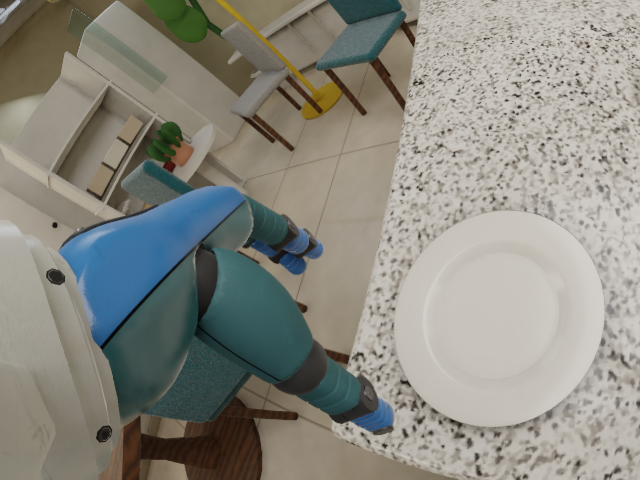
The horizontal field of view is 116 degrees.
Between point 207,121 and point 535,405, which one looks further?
point 207,121

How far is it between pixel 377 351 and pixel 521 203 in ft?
0.91

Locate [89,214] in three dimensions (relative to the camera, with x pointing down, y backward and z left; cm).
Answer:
(-25.8, -258.5, 232.9)

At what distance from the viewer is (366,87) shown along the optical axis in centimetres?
213.2

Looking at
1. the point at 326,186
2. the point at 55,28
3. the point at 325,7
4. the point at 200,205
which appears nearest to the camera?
the point at 200,205

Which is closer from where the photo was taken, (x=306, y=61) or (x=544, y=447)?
(x=544, y=447)

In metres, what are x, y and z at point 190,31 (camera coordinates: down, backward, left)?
(-2.022, -2.409, 1.256)

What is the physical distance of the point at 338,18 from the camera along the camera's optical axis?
2247 millimetres

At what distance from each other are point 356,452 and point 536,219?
3.710 ft

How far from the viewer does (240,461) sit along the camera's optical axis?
127.4 centimetres

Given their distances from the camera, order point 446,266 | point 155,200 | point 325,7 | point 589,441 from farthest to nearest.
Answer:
point 325,7 > point 155,200 > point 446,266 > point 589,441

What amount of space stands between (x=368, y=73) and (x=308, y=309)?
183.3 centimetres

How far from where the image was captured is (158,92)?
8.850 ft

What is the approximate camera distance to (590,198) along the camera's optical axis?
0.29 metres

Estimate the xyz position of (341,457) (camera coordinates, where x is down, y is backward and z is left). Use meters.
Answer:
(0.881, -1.064, -0.087)

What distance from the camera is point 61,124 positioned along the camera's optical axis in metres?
1.69

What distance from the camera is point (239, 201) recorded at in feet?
0.41

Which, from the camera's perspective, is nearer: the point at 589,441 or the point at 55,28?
the point at 589,441

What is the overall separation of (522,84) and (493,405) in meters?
0.50

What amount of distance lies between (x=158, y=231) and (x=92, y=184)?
2.26m

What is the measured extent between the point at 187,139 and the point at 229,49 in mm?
1874

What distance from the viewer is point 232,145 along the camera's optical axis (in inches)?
129.52

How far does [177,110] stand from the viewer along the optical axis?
2938mm
